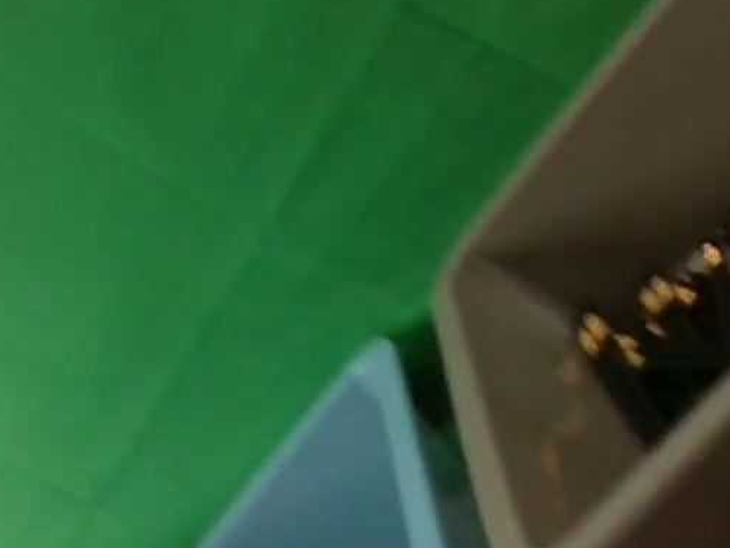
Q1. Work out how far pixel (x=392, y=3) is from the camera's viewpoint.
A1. 624 millimeters

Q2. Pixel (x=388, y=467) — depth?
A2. 694 millimeters

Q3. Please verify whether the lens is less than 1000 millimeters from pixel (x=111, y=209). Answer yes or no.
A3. yes

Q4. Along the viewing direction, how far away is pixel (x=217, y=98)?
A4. 641 millimeters

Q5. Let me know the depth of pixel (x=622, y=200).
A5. 636 millimeters

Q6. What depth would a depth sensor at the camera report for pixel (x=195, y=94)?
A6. 640 millimeters

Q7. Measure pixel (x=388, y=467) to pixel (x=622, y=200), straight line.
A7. 183 millimeters

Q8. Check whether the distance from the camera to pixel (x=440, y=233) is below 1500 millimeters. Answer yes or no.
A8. yes

